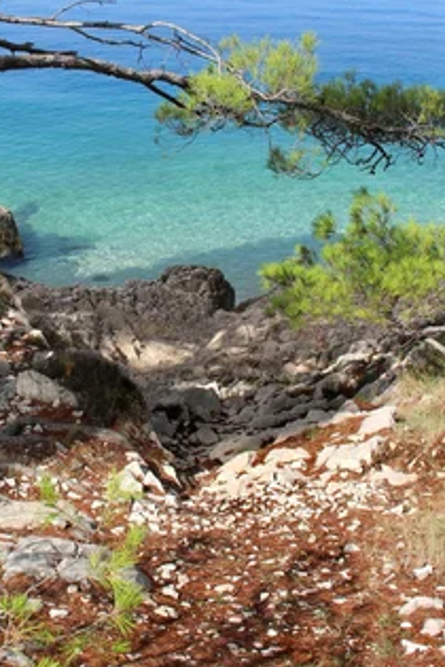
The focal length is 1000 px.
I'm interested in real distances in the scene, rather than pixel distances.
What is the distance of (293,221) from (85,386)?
16.8 meters

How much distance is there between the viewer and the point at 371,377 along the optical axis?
12393 mm

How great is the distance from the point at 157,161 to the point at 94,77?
527 inches

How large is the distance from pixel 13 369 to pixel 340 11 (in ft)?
154

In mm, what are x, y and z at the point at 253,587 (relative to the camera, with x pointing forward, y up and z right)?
(6251, -1559, 185)

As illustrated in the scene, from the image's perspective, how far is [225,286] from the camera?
18.5m

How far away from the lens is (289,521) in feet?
24.5

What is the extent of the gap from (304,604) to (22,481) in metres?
2.57

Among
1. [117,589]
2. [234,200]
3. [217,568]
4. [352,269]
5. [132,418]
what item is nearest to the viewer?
[117,589]

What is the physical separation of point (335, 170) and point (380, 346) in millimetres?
18511

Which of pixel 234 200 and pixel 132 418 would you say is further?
pixel 234 200

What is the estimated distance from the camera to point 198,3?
52.0 m

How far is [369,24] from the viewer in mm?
47911

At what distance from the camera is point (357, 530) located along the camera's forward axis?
23.0 ft

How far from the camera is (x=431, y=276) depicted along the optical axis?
7810 mm

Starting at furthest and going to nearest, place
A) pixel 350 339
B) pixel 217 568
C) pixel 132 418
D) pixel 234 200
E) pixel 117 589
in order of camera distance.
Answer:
pixel 234 200 → pixel 350 339 → pixel 132 418 → pixel 217 568 → pixel 117 589

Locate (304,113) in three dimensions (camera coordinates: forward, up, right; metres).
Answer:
(7.87, 1.76, 0.65)

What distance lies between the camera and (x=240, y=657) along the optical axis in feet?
17.3

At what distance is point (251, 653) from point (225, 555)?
153 cm

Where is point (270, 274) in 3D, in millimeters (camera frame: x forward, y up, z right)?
(8192, 491, 390)

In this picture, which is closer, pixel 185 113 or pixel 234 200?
pixel 185 113

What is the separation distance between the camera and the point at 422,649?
17.0 feet

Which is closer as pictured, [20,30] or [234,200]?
[234,200]
